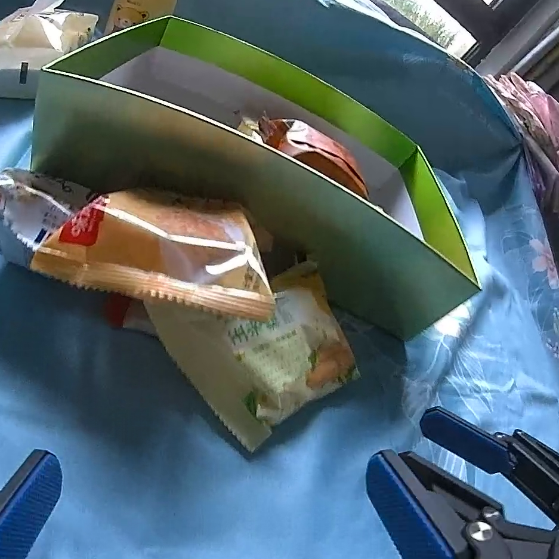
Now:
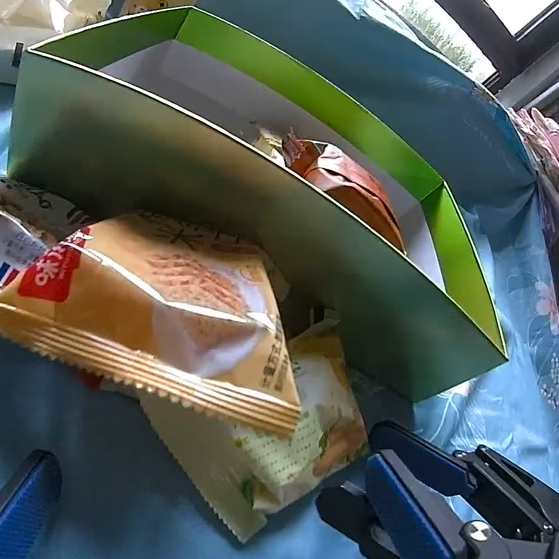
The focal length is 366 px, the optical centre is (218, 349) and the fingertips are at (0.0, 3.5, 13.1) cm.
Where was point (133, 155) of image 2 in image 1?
[135, 143]
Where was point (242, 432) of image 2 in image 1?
[240, 347]
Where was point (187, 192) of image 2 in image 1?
[180, 169]
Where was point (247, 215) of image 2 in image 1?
[231, 182]
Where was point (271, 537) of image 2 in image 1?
[277, 448]
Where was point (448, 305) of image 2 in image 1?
[422, 247]
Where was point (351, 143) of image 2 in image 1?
[326, 120]
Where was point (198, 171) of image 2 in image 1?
[188, 152]
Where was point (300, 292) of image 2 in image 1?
[283, 242]
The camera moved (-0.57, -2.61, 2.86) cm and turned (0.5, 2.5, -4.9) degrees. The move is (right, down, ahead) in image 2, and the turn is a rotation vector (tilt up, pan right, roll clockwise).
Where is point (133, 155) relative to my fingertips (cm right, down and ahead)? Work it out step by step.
Match in image 1: (135, 143)
Lens distortion: too large to triangulate
Estimated depth ≈ 11.7 cm
Right of the camera ≈ -3.1 cm
Down from the camera ≈ -7.1 cm
Offset = (right, down, depth) − fingertips = (-3.1, -7.1, 11.7) − (0.0, 3.5, 13.1) = (-3.1, -10.6, -1.4) cm
Is that point where the fingertips would close? no
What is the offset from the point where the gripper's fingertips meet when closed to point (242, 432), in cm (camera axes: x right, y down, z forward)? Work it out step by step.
Match in image 1: (240, 347)
Lens distortion: small
Corrected for the turn = (240, 347) rotated by (-0.5, -2.5, 4.9) degrees = (224, 351)
Disparity in y = 351 − 432 = -81 px
Pixels from centre = 351 − 349 = 2 px
Depth = (focal length × move down − pixels from centre × move ahead) / disparity = (366 × (-2.61) − 2 × 2.86) / (-81) = (-955.26 − 5.72) / (-81) = -960.98 / (-81) = 11.9 cm
Right of the camera = (x − centre x) × depth / focal length = (242 − 218) × 11.9 / 366 = 0.8 cm
Down from the camera = (y − centre y) × depth / focal length = (432 − 349) × 11.9 / 366 = 2.7 cm
Offset = (right, down, depth) − fingertips = (0.8, 2.7, 11.9) − (0.0, 3.5, 13.1) = (0.8, -0.8, -1.2) cm
Is that point where the fingertips would close? maybe
